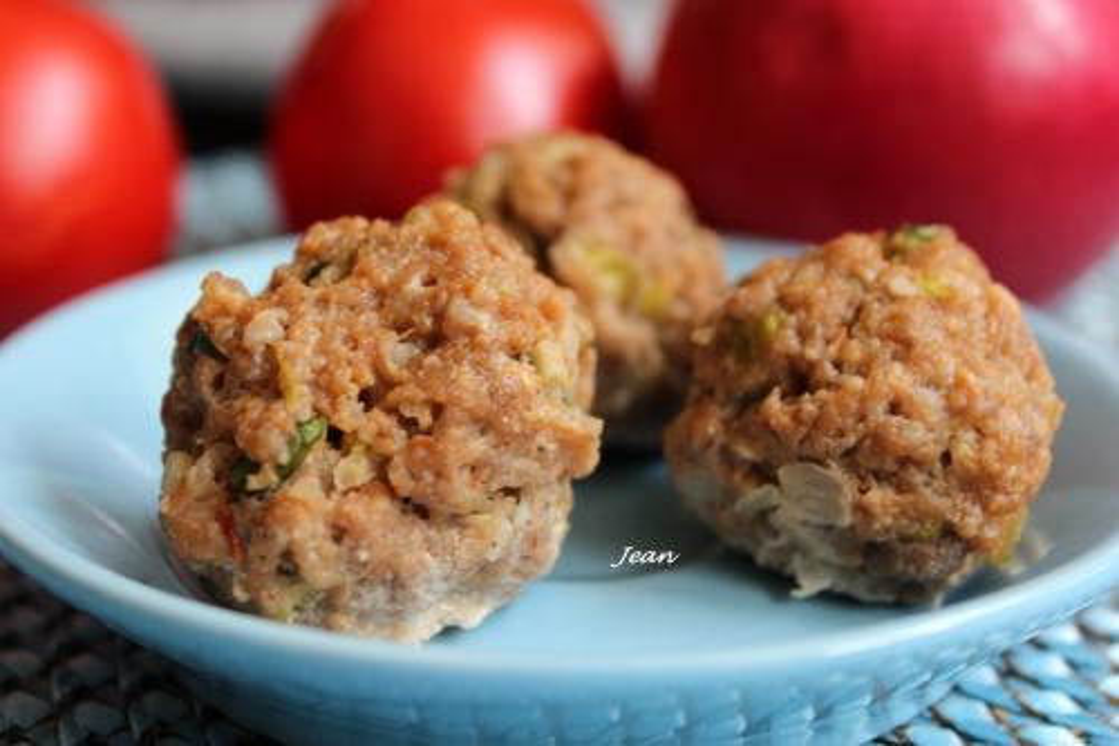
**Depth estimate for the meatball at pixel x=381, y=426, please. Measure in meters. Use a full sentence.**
From where the picture was taken, the meatball at pixel x=381, y=426 is about 0.202 meters away.

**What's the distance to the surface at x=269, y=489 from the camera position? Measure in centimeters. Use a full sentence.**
Looking through the camera, the surface at x=269, y=489 is about 19.9 centimeters away.

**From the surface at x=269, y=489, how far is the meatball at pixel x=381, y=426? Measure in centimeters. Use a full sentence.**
The distance from the surface at x=269, y=489 to the meatball at pixel x=381, y=426 is 1.2 centimeters.

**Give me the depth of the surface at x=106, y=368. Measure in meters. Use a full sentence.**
The estimated depth of the surface at x=106, y=368 from the camera is 0.248 meters.

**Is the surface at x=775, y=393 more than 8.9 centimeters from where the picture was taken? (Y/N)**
Y

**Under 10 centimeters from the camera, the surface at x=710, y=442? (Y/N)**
N

